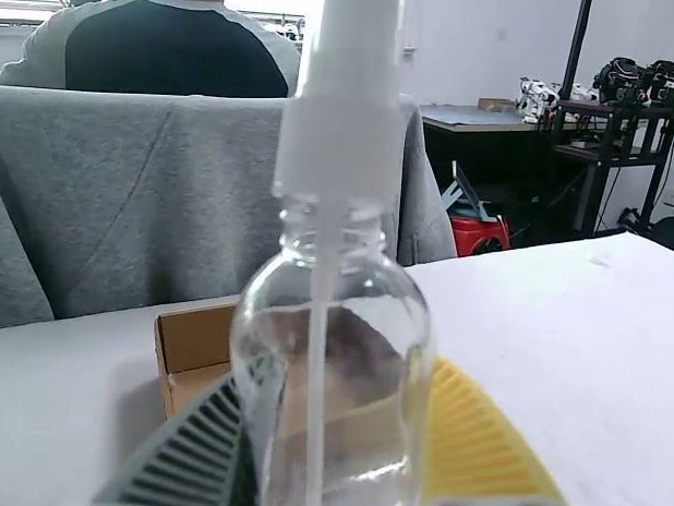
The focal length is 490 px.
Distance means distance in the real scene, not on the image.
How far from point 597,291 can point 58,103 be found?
553 millimetres

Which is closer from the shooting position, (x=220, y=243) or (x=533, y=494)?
(x=533, y=494)

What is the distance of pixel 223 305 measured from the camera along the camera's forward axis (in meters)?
0.401

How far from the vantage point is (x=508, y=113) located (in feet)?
6.706

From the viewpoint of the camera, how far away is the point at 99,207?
0.480 meters

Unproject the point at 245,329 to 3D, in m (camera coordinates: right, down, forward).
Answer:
(-0.024, 0.020, 0.131)

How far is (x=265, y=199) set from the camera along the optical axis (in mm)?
523

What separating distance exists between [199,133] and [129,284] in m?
0.178

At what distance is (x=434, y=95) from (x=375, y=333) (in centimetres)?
234.5

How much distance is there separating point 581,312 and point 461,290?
116mm

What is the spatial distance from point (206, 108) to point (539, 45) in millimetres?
2313

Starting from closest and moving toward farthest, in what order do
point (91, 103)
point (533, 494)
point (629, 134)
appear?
point (533, 494), point (91, 103), point (629, 134)

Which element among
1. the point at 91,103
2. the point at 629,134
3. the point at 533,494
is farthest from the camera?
the point at 629,134

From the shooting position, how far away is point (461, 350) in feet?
1.403

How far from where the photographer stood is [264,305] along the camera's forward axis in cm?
12.8

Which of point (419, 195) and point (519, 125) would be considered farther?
point (519, 125)

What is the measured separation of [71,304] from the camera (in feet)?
1.673

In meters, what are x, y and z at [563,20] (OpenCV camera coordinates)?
(1.061, -1.091, 2.325)

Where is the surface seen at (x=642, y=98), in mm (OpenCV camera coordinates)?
(1032, -520, 1667)

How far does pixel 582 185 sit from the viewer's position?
5.900 feet

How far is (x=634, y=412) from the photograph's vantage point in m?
0.353

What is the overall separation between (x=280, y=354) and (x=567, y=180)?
6.555ft

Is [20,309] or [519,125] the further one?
[519,125]
